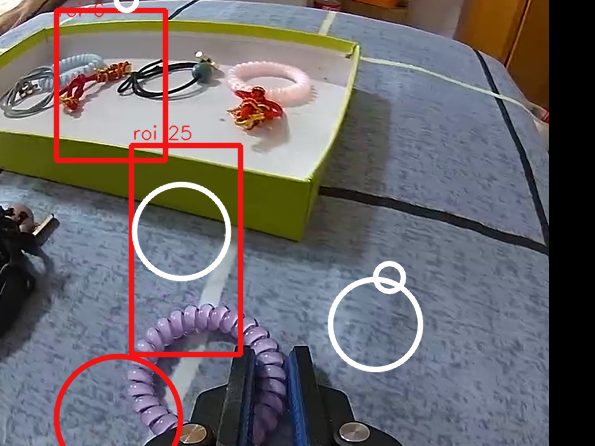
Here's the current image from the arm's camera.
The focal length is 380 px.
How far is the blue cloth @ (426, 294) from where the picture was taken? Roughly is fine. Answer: About 14cm from the camera.
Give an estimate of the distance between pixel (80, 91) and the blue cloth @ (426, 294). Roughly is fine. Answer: roughly 24cm
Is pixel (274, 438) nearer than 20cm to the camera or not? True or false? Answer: True
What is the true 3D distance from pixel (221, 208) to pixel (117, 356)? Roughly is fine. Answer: 7cm or so.
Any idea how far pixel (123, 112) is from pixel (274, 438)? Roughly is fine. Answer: 20cm or so.
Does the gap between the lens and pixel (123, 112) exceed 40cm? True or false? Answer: False
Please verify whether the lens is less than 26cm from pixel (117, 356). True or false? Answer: True
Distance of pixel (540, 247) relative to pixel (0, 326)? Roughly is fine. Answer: They're about 25cm apart.
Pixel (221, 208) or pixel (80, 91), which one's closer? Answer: Closer: pixel (221, 208)
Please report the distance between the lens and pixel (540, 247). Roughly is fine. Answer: Looks like 16cm.
